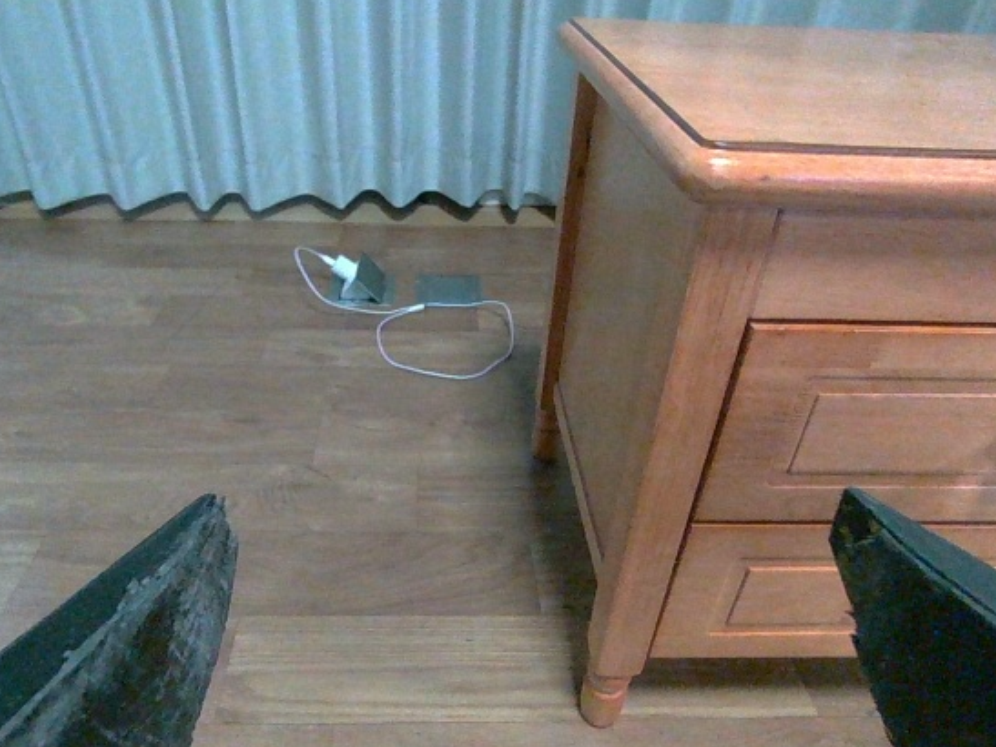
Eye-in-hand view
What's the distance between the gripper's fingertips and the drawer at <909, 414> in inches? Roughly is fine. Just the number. 16
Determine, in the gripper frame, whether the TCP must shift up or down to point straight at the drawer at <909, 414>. down
